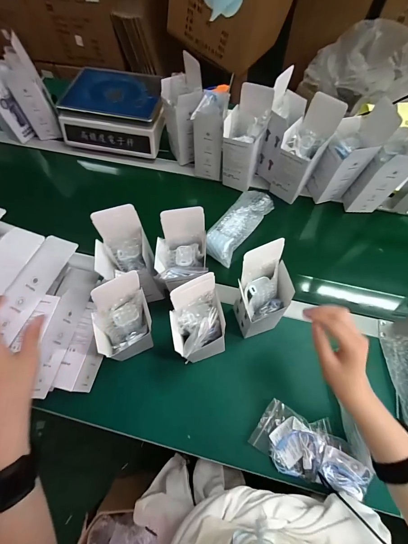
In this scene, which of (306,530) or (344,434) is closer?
(306,530)

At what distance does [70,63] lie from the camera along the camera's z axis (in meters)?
1.333

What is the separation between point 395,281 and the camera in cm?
82.7

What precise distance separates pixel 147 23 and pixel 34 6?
1.602ft

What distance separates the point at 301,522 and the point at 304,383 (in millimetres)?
223

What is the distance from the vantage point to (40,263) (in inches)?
17.59

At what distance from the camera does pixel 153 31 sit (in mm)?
1170

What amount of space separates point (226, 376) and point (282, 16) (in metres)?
1.369

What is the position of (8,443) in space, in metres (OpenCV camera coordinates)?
(-0.188, 0.165, 0.256)

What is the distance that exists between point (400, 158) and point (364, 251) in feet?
1.202

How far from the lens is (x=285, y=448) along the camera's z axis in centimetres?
47.4

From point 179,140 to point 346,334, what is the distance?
2.010 ft

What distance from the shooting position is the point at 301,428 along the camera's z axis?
1.561 feet

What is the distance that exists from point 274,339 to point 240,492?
0.892 ft

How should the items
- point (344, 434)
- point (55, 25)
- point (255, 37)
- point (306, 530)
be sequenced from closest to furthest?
point (306, 530)
point (344, 434)
point (255, 37)
point (55, 25)

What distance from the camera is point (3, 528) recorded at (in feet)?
0.844

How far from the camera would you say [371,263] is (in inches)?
33.21

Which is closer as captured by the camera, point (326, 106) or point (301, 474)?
point (301, 474)

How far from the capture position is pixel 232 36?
1.050m

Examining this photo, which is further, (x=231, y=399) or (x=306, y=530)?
(x=231, y=399)

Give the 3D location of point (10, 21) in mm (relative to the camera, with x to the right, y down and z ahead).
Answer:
(-902, -1165, 1239)

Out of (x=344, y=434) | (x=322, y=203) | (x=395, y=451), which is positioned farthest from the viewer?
(x=322, y=203)

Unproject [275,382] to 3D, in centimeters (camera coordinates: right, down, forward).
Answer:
(14.9, 23.1, 55.6)
